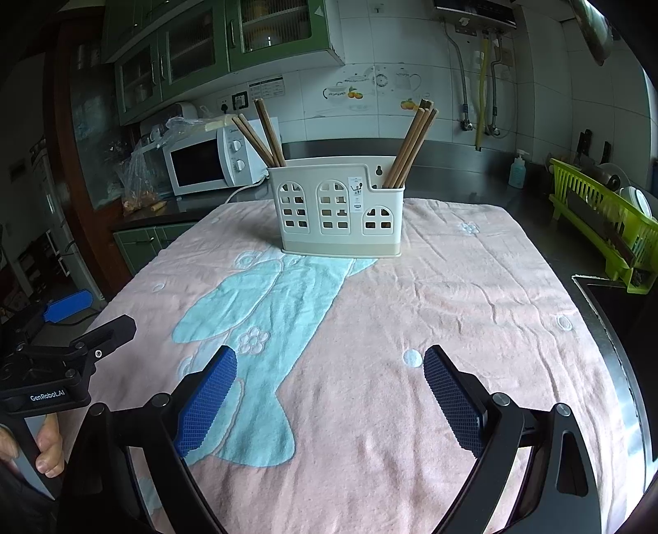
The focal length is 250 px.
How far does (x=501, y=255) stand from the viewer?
0.354 meters

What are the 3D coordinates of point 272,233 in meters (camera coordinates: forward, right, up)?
(0.477, -0.108, 0.089)

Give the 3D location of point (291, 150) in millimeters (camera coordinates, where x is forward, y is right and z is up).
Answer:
(1063, -169, 601)

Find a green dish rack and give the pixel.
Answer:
(605, 224)

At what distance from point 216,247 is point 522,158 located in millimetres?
1102

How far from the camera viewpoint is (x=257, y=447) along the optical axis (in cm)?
17.1

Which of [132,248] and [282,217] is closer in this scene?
[282,217]

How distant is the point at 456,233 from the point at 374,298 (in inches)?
9.48

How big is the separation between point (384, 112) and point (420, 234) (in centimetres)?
78.7

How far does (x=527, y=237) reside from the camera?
0.404 metres

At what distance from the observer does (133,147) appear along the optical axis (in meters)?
0.941

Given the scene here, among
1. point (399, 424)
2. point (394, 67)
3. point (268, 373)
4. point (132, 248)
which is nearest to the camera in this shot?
point (399, 424)

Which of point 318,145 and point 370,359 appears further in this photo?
point 318,145

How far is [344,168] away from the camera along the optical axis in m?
0.305

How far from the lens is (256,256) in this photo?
416 mm

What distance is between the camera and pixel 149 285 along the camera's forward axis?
0.374 metres

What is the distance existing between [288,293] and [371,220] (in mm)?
152

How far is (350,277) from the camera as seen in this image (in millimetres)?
343
